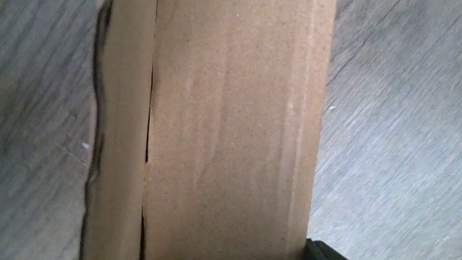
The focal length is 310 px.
1. From the wrist camera view, how far is the box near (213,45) from the fingertips? Answer in centimeters. Answer in a sentence.
Measured from the fingertips, the box is 6.3cm away.
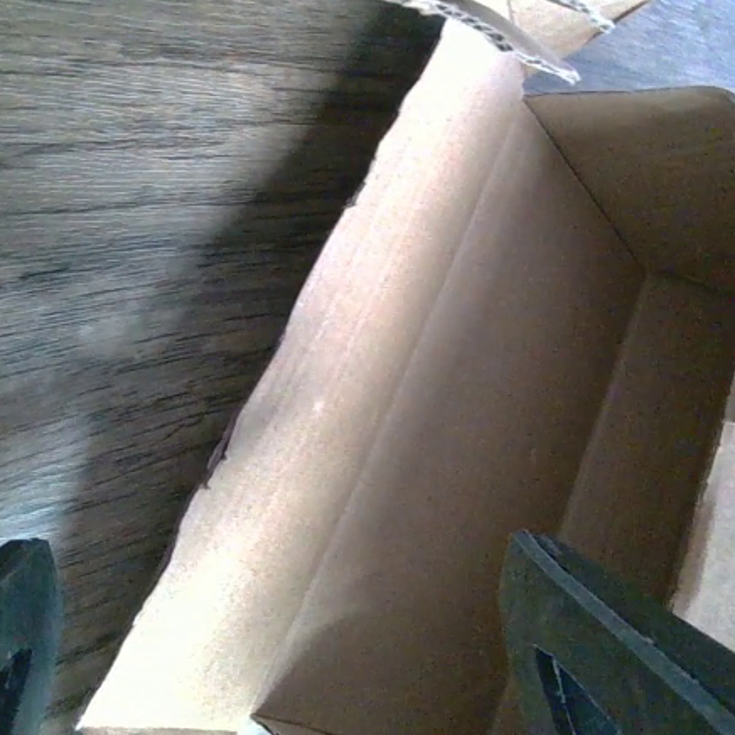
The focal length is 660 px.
2. From the wrist camera view, how far is the box near (515,348) from the fingertips? Answer in centimeters. Answer in a sentence.
Measured from the fingertips, the box near (515,348) is 11.2cm away.
